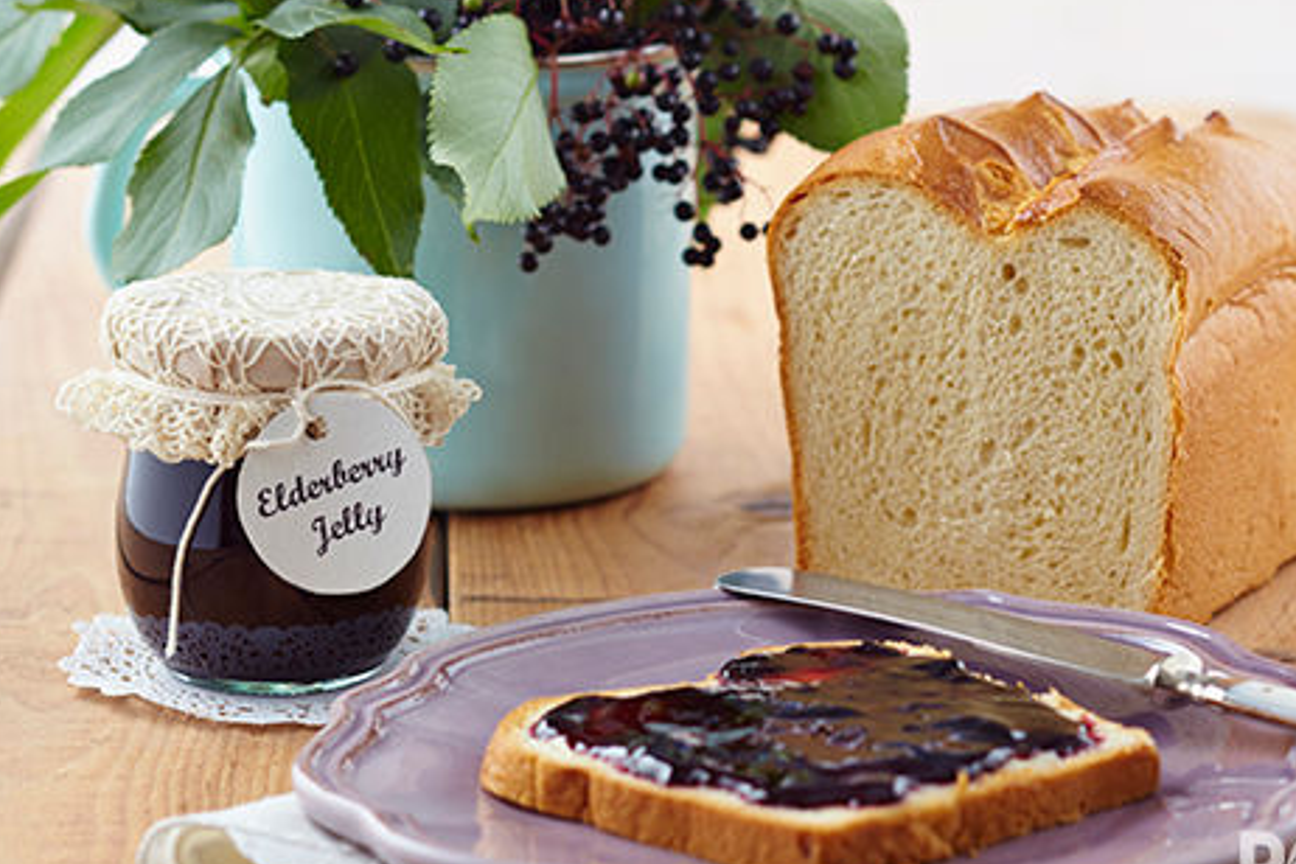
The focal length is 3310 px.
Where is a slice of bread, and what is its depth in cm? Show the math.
Pixel: (823, 826)
Endpoints: (481, 781), (1148, 792)
Apparent span = sqrt((1148 - 481)^2 + (792 - 781)^2) = 667 px
Actual span ≈ 12.6 cm
Distance = focal length * actual span / apparent span = 3310 * 12.6 / 667 = 62.5 cm
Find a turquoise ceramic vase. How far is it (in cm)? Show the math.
Pixel: (506, 321)
Endpoints: (141, 136), (685, 410)
Apparent span = sqrt((685 - 141)^2 + (410 - 136)^2) = 609 px
Actual span ≈ 16.1 cm
Distance = focal length * actual span / apparent span = 3310 * 16.1 / 609 = 87.5 cm
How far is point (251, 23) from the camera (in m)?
0.803
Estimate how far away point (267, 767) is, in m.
0.710
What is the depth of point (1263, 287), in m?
0.838
